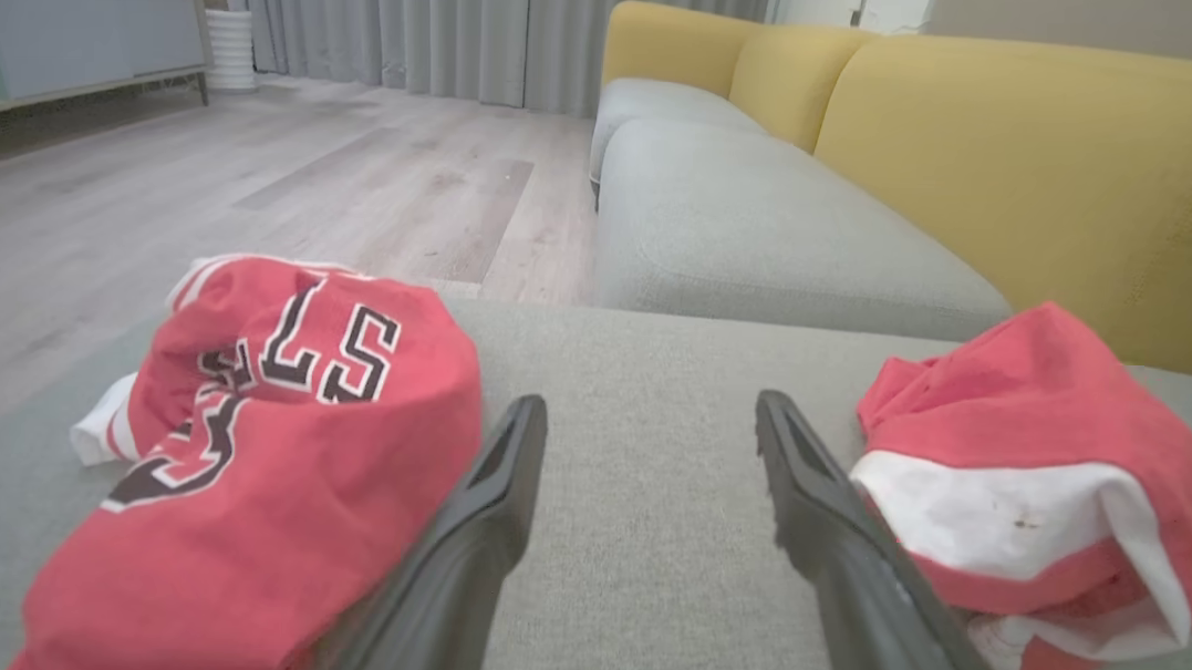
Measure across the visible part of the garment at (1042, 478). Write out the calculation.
True size ~ 13.6 cm
Endpoints: (948, 353), (1170, 650)
Apparent size = sqrt((1170 - 948)**2 + (650 - 353)**2) = 371 px
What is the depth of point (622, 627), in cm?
21.3
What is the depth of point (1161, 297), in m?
0.64
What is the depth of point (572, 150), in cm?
266.8
